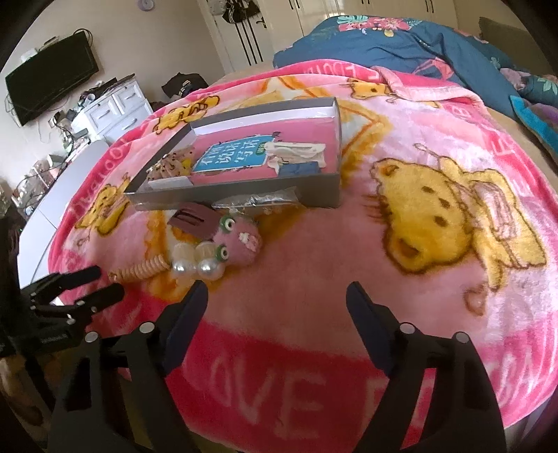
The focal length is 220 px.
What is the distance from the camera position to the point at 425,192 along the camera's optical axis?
0.582 ft

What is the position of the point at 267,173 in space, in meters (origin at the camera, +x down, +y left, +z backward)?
(-0.069, 0.012, -0.256)

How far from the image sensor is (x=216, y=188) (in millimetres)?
208

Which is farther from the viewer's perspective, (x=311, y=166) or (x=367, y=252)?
(x=311, y=166)

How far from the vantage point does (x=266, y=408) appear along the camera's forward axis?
4.03 inches

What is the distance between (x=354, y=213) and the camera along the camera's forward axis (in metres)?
0.188

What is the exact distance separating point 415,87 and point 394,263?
0.445 metres

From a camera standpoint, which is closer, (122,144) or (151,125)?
(122,144)

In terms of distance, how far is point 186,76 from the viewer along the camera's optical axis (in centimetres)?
170.7

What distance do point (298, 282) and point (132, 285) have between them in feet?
0.579

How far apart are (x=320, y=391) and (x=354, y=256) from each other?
102 millimetres

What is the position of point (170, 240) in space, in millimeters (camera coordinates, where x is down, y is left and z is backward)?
(13, 122, -223)

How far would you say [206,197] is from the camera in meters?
0.223

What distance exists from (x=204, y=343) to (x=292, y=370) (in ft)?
0.234

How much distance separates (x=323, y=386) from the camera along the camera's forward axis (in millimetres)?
104

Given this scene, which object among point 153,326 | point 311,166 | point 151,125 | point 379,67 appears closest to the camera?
point 153,326

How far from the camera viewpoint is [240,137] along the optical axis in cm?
34.6

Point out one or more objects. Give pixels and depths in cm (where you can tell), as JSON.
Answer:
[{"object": "pink blanket", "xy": [400, 244], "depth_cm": 15.3}, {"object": "wall-mounted television", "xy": [52, 83]}]
